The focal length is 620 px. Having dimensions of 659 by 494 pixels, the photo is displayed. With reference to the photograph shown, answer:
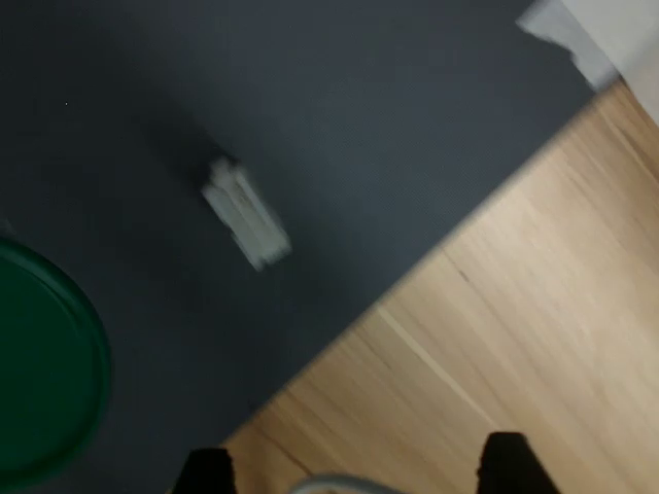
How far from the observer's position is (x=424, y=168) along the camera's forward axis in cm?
20.0

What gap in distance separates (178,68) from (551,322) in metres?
0.148

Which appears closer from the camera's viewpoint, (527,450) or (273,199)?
(527,450)

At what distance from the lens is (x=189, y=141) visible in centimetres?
19.0

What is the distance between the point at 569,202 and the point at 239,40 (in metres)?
0.117

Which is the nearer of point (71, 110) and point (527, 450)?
point (527, 450)

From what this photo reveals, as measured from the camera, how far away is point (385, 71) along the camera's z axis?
0.627 ft

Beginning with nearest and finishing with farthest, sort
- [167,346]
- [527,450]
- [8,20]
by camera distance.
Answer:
[527,450] → [8,20] → [167,346]

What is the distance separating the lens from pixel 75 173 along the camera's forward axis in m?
0.189

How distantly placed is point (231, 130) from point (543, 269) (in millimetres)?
113

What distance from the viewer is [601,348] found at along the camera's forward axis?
0.223 meters

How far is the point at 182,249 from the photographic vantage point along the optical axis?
0.198m

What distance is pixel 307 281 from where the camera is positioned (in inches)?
8.07

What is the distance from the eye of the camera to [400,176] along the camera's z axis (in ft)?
0.655

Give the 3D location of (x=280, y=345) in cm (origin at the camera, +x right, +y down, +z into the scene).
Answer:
(-1.7, 3.3, 21.0)

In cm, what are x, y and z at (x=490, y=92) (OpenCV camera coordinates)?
(5.0, -4.9, 19.6)

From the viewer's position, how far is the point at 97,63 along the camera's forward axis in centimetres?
18.2

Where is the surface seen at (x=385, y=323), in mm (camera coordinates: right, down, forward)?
(18, 26, 212)

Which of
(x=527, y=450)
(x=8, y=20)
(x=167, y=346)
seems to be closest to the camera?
(x=527, y=450)

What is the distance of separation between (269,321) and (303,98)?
7.3cm

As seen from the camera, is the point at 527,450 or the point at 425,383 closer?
the point at 527,450

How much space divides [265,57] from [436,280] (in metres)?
0.090

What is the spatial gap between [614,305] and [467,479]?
8.2 cm
